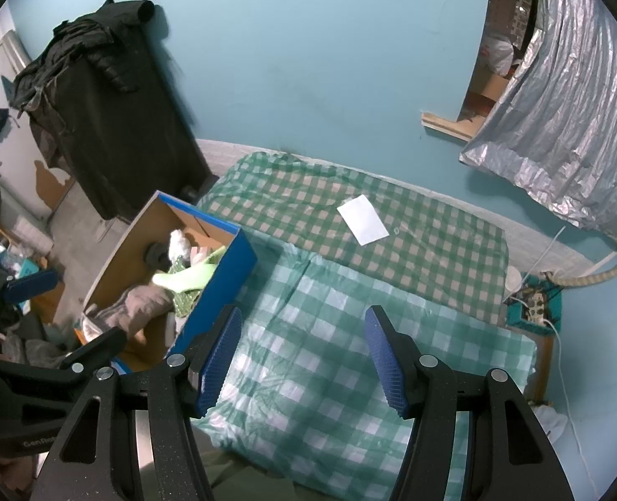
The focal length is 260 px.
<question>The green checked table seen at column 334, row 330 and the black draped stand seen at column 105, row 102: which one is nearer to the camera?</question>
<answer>The green checked table</answer>
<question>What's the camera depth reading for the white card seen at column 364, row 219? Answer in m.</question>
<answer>Approx. 0.887 m</answer>
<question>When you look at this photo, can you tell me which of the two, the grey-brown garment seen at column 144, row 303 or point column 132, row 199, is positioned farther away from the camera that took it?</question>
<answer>Point column 132, row 199</answer>
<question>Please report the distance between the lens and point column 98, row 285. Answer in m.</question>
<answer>Approx. 0.366 m</answer>
